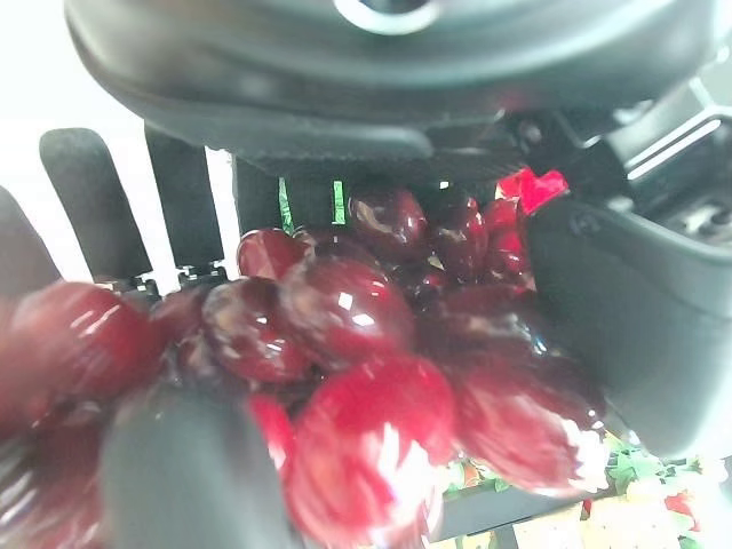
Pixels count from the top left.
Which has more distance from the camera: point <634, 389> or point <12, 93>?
point <12, 93>
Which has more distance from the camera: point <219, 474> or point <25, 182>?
point <25, 182>
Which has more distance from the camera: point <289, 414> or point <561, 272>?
point <289, 414>
